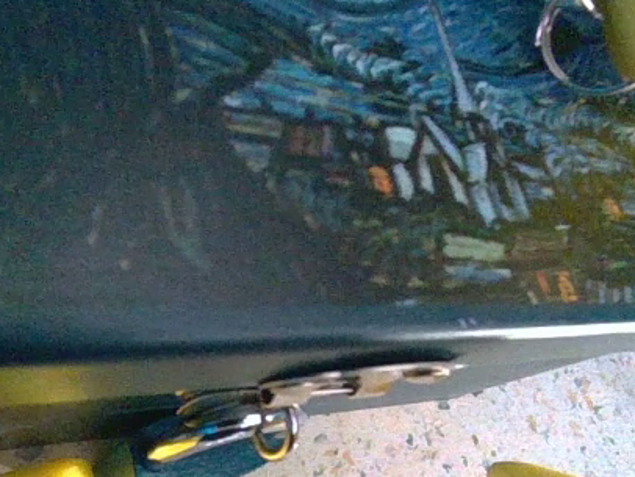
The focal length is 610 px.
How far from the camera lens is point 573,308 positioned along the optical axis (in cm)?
6.3

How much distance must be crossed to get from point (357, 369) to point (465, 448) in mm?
103

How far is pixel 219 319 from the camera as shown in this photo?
0.041 metres

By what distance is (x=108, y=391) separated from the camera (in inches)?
1.75

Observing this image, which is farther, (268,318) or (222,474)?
(222,474)

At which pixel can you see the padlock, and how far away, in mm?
(194, 444), 74 mm

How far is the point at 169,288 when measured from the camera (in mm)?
40

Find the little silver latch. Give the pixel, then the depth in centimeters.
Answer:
[368,379], 5.8 centimeters

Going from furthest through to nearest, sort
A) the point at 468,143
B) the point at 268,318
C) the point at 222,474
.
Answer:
the point at 222,474, the point at 468,143, the point at 268,318

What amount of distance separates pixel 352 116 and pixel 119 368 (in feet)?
0.103

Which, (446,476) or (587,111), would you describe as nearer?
(587,111)

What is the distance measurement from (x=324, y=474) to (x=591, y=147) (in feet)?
0.267

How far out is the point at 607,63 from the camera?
90mm

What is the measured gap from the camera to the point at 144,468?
0.079m

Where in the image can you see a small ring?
(546, 44)

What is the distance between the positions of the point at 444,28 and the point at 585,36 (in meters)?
0.030

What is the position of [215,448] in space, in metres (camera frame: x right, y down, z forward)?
(-0.014, 0.028, 0.079)

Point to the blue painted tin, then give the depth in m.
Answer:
[249, 130], 0.050 m

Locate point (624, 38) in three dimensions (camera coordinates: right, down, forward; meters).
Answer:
(0.035, -0.023, 0.073)

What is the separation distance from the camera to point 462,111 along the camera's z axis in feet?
0.220

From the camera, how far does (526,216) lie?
0.214 ft
